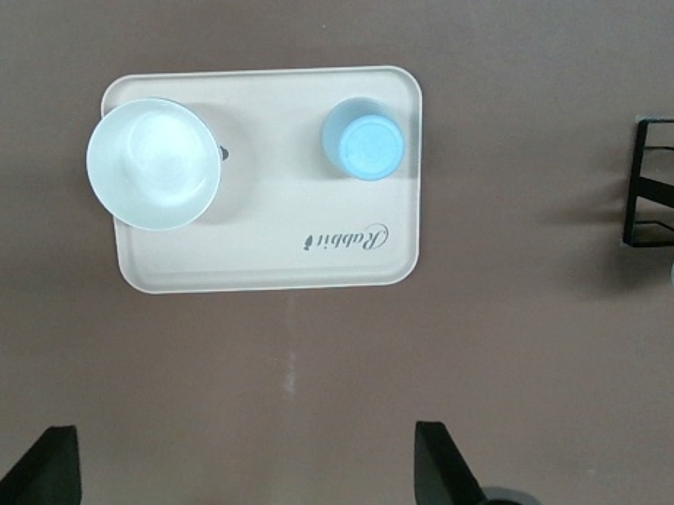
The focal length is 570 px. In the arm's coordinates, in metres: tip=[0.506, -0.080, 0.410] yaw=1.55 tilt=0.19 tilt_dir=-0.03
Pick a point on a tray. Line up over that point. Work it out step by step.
Tray: at (252, 265)
Where the gripper would land: (275, 166)
Offset right in the image ≈ -0.026 m
Offset up in the image ≈ -0.104 m
Image right, in the arm's axes = (cos(yaw), sin(yaw)) = (cos(1.55), sin(1.55)) = (0.021, 1.000)
Image up, in the arm's axes = (-sin(yaw), cos(yaw)) = (-1.000, 0.021)
Move = offset right * image right + offset up * image up = -0.026 * (0.021, 1.000) + (-0.104) * (-1.000, 0.021) = (0.103, -0.028) m
New position = tip + move = (0.506, -0.080) + (0.103, -0.028) = (0.609, -0.108) m
Length of the move = sqrt(0.103^2 + (-0.028)^2) = 0.107 m
Already lined up (within 0.02 m)? 0.107 >= 0.02, so no
